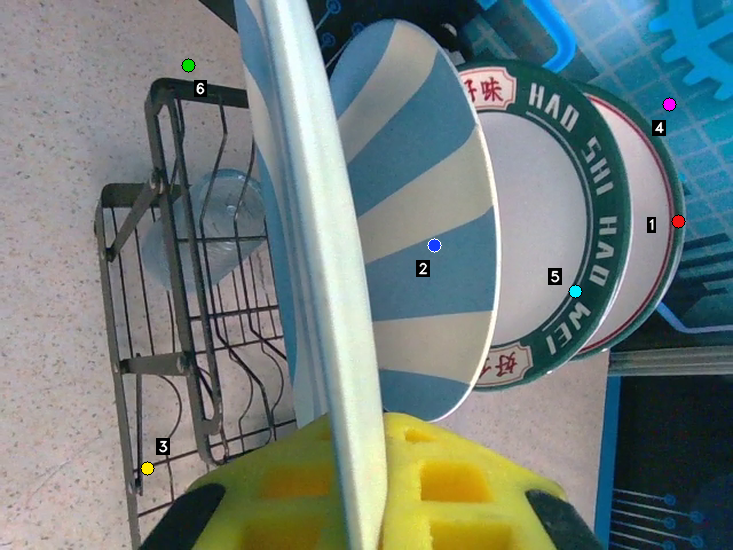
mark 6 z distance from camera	51.3 centimetres
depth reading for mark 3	40.7 centimetres
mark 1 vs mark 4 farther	mark 4
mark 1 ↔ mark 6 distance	51.1 centimetres
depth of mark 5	23.4 centimetres
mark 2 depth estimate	18.2 centimetres
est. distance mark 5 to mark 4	36.8 centimetres
